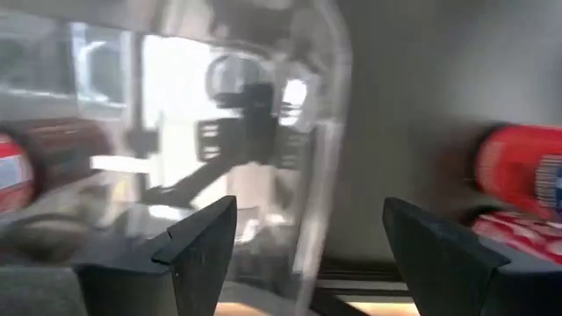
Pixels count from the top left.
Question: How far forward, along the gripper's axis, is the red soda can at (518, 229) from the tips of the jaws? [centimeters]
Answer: 8.0 cm

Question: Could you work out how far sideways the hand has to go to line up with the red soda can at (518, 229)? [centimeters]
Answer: Right by 16.1 cm

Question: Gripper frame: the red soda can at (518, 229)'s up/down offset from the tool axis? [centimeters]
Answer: Down by 6.2 cm

